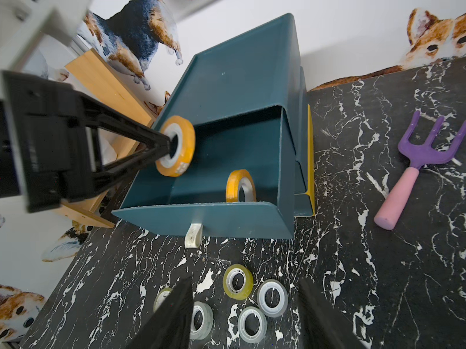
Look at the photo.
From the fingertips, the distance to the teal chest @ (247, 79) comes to 21.2 cm.
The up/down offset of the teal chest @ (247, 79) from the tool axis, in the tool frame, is 8.1 cm up.
